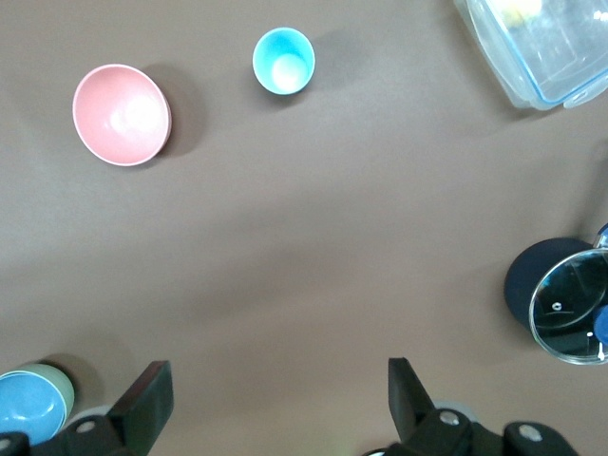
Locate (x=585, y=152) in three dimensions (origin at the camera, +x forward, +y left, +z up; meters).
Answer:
(0.529, -0.406, 0.112)

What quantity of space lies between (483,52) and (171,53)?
17.33 inches

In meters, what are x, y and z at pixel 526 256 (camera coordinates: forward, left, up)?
(0.553, -0.334, -0.042)

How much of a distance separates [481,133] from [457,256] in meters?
0.19

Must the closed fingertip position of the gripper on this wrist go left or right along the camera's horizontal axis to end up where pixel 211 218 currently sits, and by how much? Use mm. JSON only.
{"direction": "left", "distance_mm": 139}

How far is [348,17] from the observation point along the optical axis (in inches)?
19.83

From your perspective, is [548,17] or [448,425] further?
[548,17]

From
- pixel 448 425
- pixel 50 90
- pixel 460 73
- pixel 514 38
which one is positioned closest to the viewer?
pixel 448 425

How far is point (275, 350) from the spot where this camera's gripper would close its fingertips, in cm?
49.4

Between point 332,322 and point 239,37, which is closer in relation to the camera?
point 239,37

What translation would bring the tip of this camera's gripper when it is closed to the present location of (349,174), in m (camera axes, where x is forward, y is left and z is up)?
(0.391, -0.075, 0.143)

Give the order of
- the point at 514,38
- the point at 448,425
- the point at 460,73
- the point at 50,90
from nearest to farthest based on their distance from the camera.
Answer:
the point at 448,425, the point at 514,38, the point at 460,73, the point at 50,90

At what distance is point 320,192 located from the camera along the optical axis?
56.4cm

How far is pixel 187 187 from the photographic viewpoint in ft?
1.88

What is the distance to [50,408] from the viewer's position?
0.64 m

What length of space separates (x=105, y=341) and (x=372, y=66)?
63.6 cm

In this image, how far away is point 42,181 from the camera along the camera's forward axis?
58.3 cm

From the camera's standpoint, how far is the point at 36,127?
0.56 meters

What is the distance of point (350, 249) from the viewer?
582 millimetres

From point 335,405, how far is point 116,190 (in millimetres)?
521

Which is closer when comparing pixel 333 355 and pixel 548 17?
pixel 548 17

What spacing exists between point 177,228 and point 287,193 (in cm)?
18.8

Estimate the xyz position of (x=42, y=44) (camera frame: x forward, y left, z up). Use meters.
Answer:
(0.534, 0.387, 0.271)

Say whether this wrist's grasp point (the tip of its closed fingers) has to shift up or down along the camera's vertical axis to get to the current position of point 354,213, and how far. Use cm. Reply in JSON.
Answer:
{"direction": "up", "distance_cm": 8.5}

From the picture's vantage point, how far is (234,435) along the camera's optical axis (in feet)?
2.23

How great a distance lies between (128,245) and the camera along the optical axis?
0.60m

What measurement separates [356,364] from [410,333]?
10.7cm
